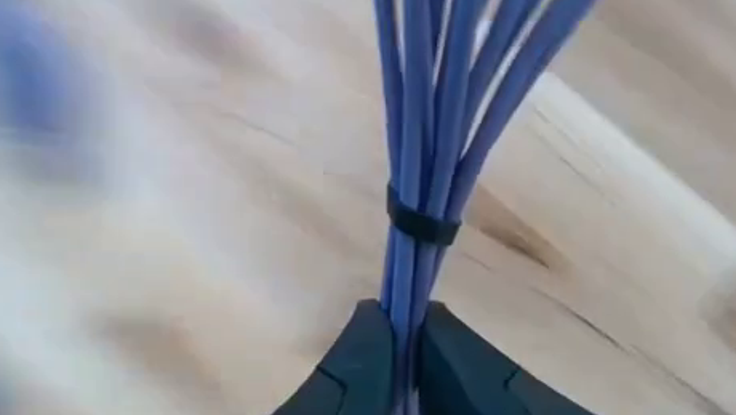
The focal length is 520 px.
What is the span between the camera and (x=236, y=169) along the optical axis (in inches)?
7.78

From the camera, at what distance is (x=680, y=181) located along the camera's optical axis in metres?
0.19

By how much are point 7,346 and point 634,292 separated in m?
0.25

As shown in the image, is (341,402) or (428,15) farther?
(428,15)

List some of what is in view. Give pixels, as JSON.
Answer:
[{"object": "black tie", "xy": [421, 221]}, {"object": "coiled purple USB cable", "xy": [453, 56]}]

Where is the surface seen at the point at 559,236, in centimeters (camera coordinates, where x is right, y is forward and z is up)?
(6.9, 19.0, -1.1)

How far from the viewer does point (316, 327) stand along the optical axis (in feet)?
0.65

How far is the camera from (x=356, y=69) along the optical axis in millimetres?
192

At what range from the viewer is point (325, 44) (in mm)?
193

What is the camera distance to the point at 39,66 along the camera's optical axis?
0.659 feet

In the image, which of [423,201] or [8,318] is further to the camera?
[8,318]

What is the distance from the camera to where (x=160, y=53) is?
0.647ft

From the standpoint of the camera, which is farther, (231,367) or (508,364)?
(231,367)

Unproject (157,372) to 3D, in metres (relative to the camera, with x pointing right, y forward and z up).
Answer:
(-0.085, 0.204, -0.066)

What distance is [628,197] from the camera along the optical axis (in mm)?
188

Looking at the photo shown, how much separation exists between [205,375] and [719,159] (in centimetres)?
20.7

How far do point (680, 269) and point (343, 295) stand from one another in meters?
0.12
